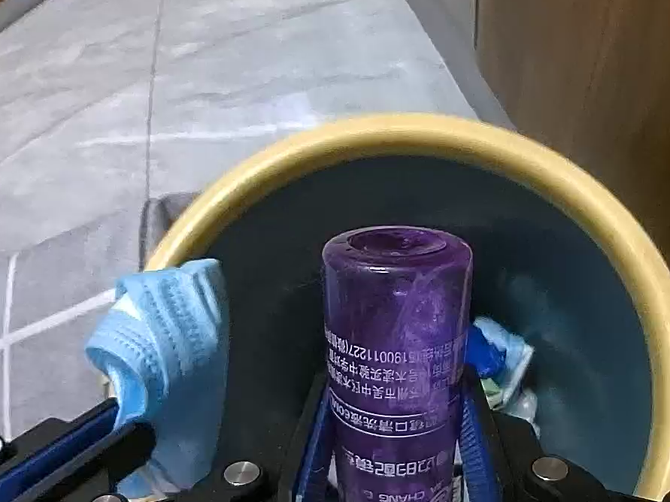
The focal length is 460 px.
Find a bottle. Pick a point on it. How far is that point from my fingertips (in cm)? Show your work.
Where the fingertips would meet: pixel (402, 397), depth ≈ 12.9 cm
Bottle: pixel (398, 284), depth ≈ 8.6 cm
Forward = object depth − fingertip depth = 8.6 − 12.9 = -4.3 cm
Right of the fingertips ≈ -0.1 cm
Down from the fingertips ≈ -3.4 cm
Total distance = √(forward² + right² + down²) = √((-4.3)² + (-0.1)² + (-3.4)²) = 5.5 cm
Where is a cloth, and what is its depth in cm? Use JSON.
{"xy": [161, 345], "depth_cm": 11.3}
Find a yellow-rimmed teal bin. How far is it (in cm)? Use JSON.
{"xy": [570, 270], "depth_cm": 23.2}
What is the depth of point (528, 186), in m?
0.215
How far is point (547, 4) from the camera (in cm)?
26.8
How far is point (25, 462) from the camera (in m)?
0.090
